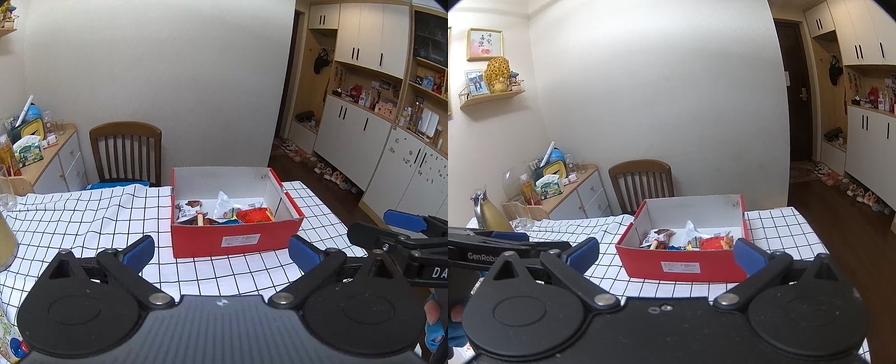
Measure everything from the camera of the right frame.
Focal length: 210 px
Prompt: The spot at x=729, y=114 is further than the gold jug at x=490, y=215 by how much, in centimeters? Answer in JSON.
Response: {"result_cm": 62.7}

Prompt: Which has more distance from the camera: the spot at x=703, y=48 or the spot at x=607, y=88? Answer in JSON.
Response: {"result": "spot at x=607, y=88"}

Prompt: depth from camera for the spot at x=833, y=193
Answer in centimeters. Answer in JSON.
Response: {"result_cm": 182.8}

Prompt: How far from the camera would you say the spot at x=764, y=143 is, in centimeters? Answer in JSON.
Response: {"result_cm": 116.8}

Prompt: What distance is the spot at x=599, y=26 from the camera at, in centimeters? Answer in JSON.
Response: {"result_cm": 94.8}

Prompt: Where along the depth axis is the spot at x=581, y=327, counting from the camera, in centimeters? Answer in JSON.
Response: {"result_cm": 4.3}

